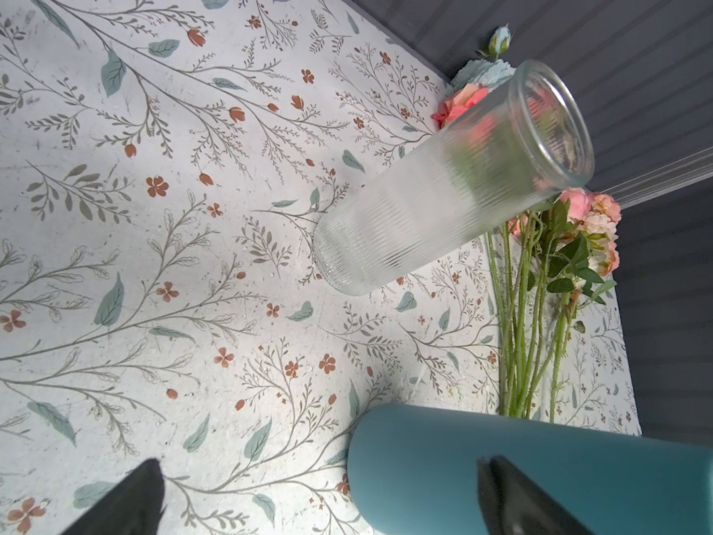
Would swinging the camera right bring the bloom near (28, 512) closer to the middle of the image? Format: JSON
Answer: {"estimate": "no"}
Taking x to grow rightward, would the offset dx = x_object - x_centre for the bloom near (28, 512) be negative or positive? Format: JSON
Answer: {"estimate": "negative"}
